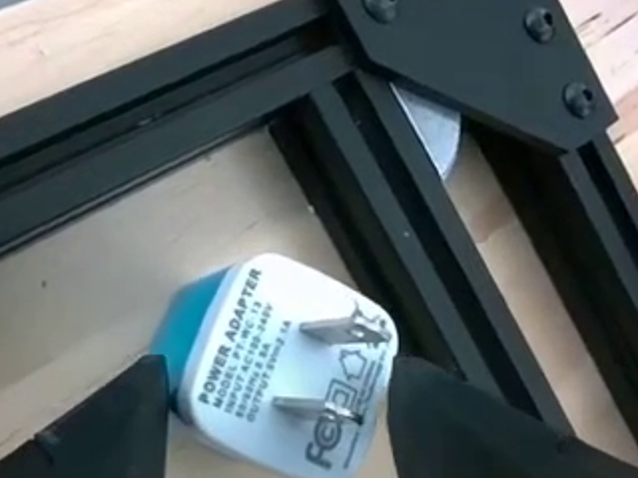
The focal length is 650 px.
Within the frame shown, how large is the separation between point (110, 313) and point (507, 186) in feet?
0.359

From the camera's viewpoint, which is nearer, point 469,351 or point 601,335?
point 469,351

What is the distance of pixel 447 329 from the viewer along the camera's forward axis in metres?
0.143

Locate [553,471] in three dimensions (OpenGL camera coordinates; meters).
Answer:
(0.024, -0.025, -0.071)

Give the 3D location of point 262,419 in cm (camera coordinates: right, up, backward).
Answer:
(-0.9, -2.7, -9.6)

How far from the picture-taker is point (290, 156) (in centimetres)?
15.0

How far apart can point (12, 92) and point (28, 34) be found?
1.3 cm

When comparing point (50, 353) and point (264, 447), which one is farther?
point (50, 353)

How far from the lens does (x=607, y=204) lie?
0.582 feet

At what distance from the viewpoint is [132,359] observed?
12.6cm

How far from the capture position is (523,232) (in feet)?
0.599

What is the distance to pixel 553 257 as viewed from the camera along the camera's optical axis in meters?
0.181

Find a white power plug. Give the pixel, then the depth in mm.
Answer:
[280,367], 99 mm

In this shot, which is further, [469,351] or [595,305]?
[595,305]

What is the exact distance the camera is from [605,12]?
0.215 meters

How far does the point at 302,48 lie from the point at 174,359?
0.071 meters

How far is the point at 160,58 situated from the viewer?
12.0cm

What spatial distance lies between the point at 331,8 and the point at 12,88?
0.067m
